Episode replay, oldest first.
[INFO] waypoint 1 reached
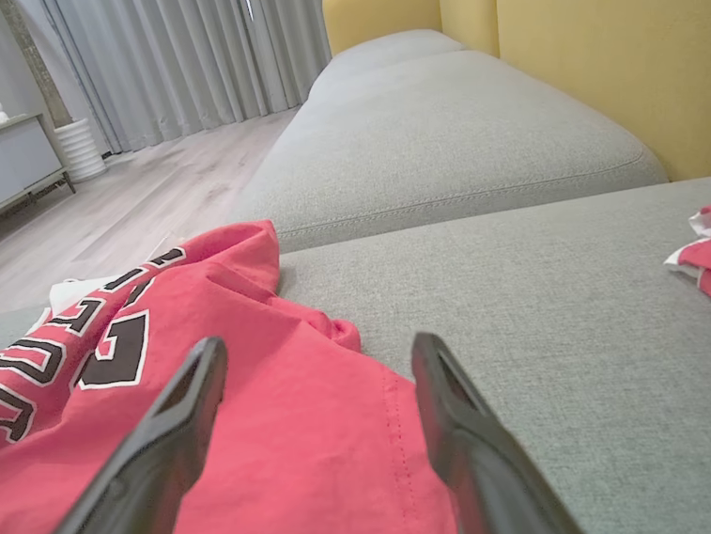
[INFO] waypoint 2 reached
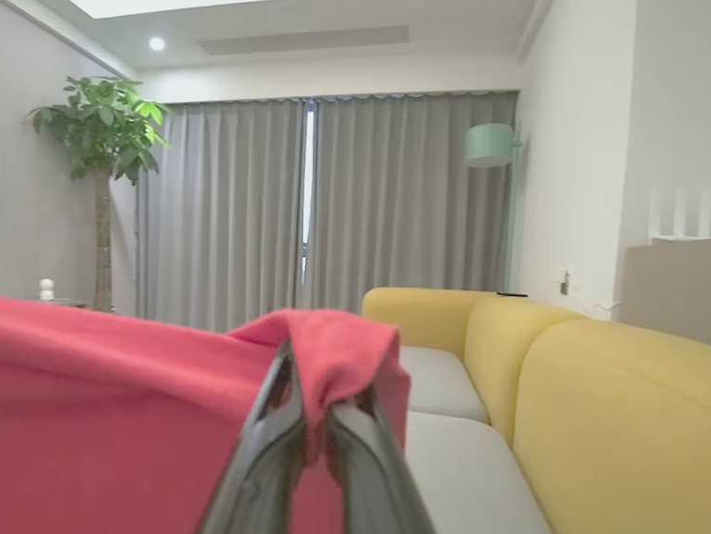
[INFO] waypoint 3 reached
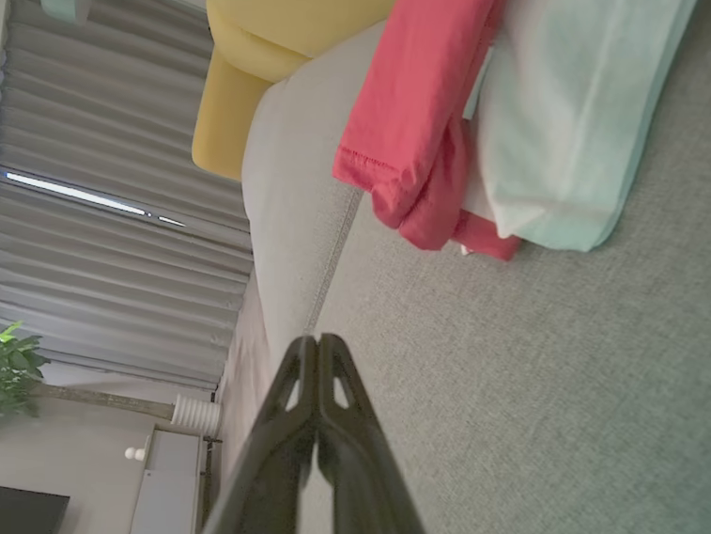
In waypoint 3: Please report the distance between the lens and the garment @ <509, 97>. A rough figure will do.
Close to 0.17 m.
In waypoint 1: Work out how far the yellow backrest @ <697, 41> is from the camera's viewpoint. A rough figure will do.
The camera is 0.51 m from the yellow backrest @ <697, 41>.
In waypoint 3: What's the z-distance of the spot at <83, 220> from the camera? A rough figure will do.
The camera is 3.43 m from the spot at <83, 220>.
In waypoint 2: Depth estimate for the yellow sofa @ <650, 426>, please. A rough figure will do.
The camera is 0.62 m from the yellow sofa @ <650, 426>.
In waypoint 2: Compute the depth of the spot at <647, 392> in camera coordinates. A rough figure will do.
0.67 m, roughly.
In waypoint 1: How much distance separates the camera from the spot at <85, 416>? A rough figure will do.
The camera is 0.21 m from the spot at <85, 416>.
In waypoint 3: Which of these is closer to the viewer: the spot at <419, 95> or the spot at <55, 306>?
Should be the spot at <419, 95>.
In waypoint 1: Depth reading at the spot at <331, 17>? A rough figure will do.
The camera is 2.58 m from the spot at <331, 17>.
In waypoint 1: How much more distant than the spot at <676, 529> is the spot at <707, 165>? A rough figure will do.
It's 0.38 m deeper.
